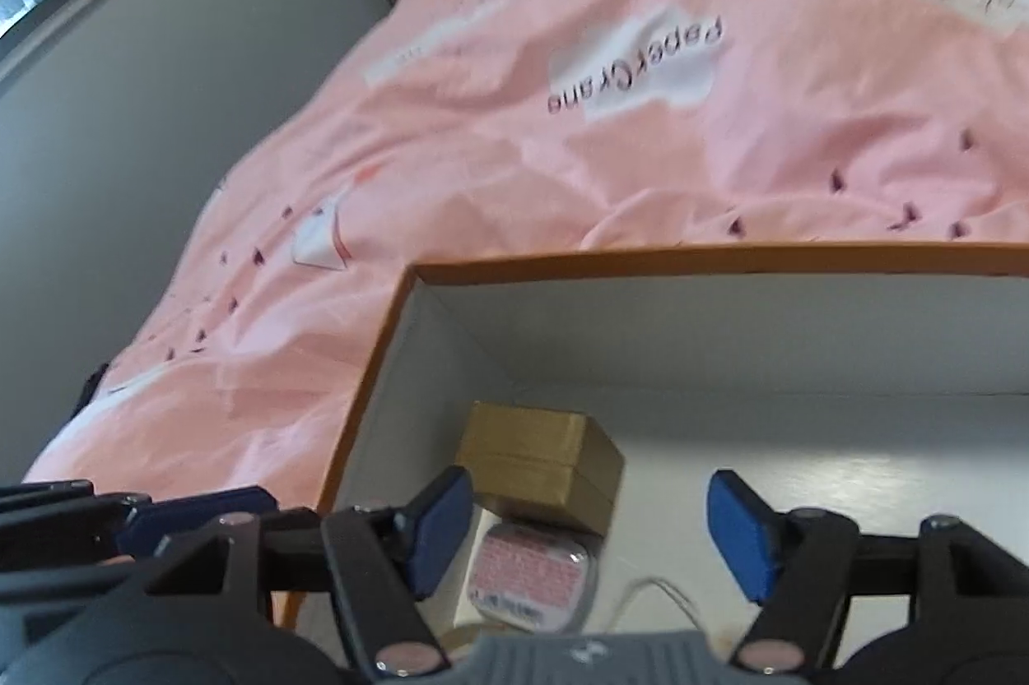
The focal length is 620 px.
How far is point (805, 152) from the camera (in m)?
0.392
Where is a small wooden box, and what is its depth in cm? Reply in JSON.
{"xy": [547, 465], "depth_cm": 25.5}
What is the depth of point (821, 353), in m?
0.256
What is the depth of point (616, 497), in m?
0.296
